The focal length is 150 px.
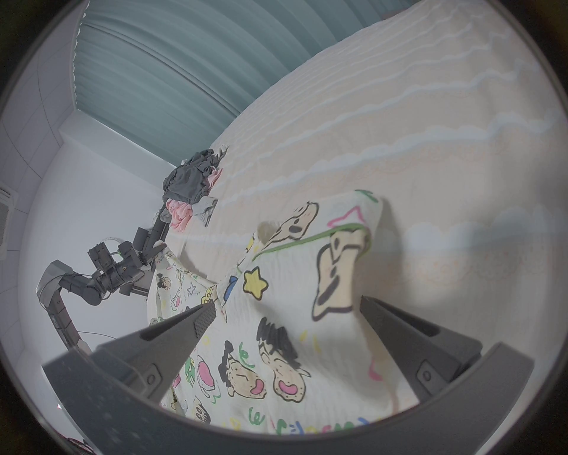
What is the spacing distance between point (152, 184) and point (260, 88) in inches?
81.77

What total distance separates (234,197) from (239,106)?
138.4 centimetres

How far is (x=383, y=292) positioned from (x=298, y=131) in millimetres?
229

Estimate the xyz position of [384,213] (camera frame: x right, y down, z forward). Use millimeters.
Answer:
(63, -9, 86)

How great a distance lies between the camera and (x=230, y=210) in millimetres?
254

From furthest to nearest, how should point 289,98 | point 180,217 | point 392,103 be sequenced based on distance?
point 180,217 → point 289,98 → point 392,103

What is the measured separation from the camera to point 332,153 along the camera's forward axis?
0.458 ft

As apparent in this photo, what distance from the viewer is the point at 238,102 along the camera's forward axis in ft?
3.597

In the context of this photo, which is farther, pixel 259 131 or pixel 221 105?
pixel 221 105

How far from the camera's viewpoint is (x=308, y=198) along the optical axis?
0.139 meters

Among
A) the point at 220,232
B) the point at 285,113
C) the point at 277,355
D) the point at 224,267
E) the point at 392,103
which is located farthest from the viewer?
the point at 285,113

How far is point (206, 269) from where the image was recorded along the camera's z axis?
0.760 ft

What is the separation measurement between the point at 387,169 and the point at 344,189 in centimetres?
3.6

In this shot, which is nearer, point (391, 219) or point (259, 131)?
point (391, 219)

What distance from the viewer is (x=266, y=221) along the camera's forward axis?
168 millimetres

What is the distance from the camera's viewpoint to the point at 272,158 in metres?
0.226

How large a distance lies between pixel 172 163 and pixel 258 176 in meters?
2.610

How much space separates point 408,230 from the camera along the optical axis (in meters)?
0.072

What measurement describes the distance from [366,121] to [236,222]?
0.206 m

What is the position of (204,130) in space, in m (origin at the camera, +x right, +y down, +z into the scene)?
(-0.871, -1.064, 1.406)

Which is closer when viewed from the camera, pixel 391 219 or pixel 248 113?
pixel 391 219

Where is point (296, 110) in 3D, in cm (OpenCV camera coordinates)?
(2.6, -23.0, 25.7)

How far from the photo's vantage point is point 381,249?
8.0 centimetres
